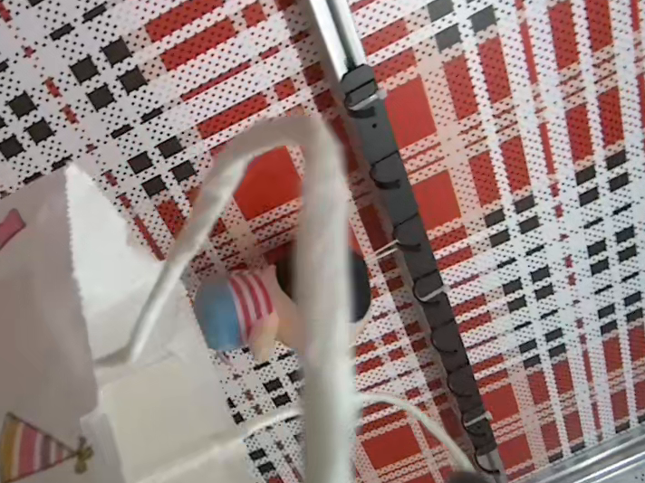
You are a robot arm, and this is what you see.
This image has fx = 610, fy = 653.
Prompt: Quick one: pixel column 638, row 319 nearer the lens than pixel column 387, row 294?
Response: No.

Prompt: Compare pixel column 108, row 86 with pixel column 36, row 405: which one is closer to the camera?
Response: pixel column 36, row 405

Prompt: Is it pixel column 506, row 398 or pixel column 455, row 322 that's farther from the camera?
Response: Pixel column 506, row 398 lies farther out.

